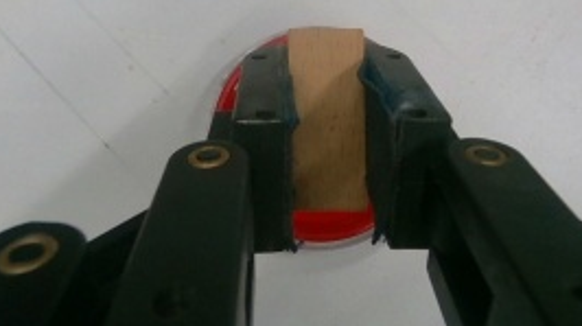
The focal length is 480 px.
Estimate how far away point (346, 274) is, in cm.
17.3
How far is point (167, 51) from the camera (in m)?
0.189
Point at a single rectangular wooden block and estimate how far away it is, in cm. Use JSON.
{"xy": [327, 121], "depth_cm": 10.2}
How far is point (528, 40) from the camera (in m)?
0.191
